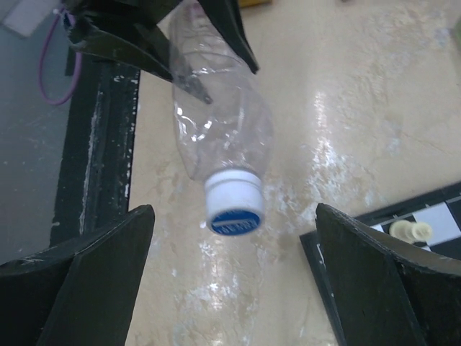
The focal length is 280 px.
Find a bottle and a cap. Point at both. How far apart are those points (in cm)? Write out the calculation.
Bottle: at (225, 131), depth ≈ 15.1 cm
Cap: at (233, 190), depth ≈ 13.5 cm
Difference across the image ≈ 3.1 cm
Depth difference = 15.1 − 13.5 = 1.6 cm
Distance = √(difference across the image² + depth difference²) = √(3.1² + 1.6²) = 3.5 cm
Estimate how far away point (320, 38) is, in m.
0.389
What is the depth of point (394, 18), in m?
0.375
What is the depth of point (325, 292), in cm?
30.2
